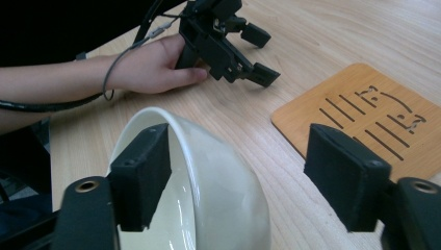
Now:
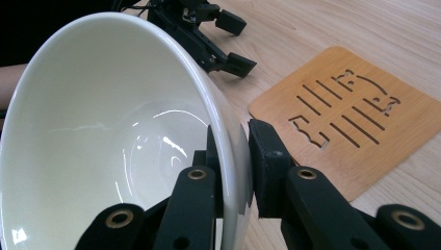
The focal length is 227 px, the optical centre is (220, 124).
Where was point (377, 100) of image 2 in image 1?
[401, 117]
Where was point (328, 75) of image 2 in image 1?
[351, 90]
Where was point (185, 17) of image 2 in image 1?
[216, 27]
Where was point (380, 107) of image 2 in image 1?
[404, 124]
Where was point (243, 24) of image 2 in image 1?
[268, 37]
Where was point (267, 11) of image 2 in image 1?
[291, 27]
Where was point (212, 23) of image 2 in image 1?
[238, 35]
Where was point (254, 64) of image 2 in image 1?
[278, 74]
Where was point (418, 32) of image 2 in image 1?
out of view
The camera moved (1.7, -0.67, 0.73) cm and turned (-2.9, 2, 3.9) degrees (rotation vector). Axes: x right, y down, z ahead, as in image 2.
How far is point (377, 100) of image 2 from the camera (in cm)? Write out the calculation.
In image 1: (401, 117)
Lens distortion: small
Without the rotation = (401, 117) rotated by (2.9, -2, -3.9) degrees = (388, 94)
Disparity in x = 388 − 377 = 11 px
Pixels from centre = 388 − 220 = 168 px
Depth = (focal length × move right − pixels from centre × move ahead) ÷ disparity = (227 × 1.7 − 168 × 0.73) ÷ 11 = (385.9 − 122.64) ÷ 11 = 263.26 ÷ 11 = 23.9 cm
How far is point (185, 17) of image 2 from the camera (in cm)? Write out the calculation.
In image 1: (216, 27)
Lens distortion: small
Without the rotation = (216, 27) rotated by (2.9, -2, -3.9) degrees = (201, 14)
Disparity in x = 201 − 185 = 16 px
Pixels from centre = 201 − 220 = -19 px
Depth = (focal length × move right − pixels from centre × move ahead) ÷ disparity = (227 × 1.7 − (-19) × 0.73) ÷ 16 = (385.9 − (-13.87)) ÷ 16 = 399.77 ÷ 16 = 25.0 cm
